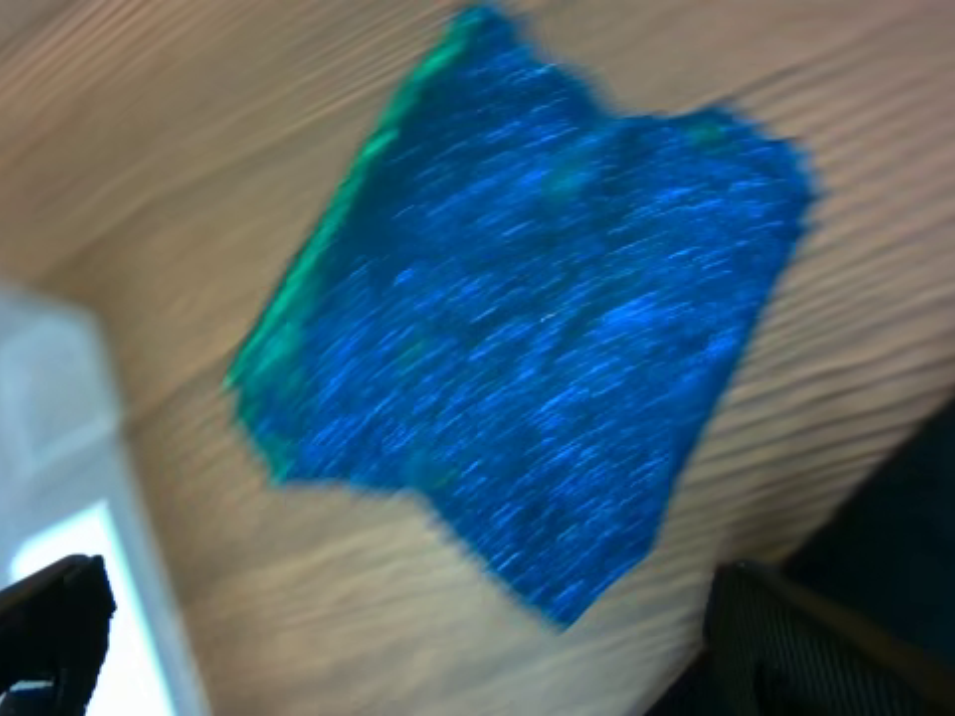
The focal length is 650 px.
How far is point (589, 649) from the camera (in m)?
0.286
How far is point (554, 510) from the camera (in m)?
0.278
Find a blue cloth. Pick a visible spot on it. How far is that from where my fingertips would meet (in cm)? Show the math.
Where the fingertips would meet: at (406, 592), depth ~ 9.5 cm
Blue cloth: at (486, 360), depth ~ 27.4 cm
Ahead = object depth - fingertip depth = 27.4 - 9.5 = 17.9 cm
Right of the fingertips ~ 3.3 cm
Down from the fingertips ~ -3.2 cm
Total distance = sqrt(ahead**2 + right**2 + down**2) = sqrt(17.9**2 + 3.3**2 + (-3.2)**2) = 18.5 cm
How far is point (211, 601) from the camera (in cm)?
34.1
